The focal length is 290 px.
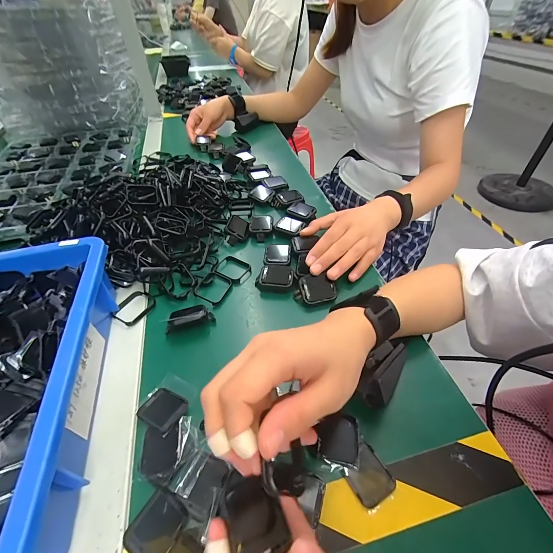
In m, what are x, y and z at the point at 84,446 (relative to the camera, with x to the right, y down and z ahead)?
(-0.158, 0.140, 0.239)

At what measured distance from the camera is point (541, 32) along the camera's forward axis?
4.778ft

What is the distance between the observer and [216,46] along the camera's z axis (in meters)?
1.34

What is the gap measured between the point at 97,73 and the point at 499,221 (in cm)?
202.7

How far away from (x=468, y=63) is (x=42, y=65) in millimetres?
881

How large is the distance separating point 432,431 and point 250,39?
1.57 metres

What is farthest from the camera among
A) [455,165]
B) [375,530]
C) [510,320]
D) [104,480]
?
[455,165]

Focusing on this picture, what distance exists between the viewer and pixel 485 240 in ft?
5.05

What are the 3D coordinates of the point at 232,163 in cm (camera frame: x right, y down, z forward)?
(-9.2, -23.3, 59.7)

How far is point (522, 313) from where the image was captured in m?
0.26

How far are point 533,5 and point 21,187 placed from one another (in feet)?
7.73

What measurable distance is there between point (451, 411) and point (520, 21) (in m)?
2.25

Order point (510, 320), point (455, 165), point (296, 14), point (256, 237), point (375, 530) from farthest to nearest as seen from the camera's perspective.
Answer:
1. point (296, 14)
2. point (455, 165)
3. point (256, 237)
4. point (510, 320)
5. point (375, 530)

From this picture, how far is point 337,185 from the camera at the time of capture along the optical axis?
2.721 feet

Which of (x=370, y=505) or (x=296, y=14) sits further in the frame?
(x=296, y=14)

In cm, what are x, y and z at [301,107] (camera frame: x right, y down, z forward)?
(6.9, -46.7, 80.1)

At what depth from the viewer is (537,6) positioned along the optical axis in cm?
146.0

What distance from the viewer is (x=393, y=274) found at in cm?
73.8

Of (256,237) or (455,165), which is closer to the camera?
(256,237)

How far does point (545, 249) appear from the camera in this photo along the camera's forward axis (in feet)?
0.86

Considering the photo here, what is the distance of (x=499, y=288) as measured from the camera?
275 mm

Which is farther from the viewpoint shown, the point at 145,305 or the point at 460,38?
the point at 460,38

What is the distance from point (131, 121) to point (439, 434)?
96.2 cm
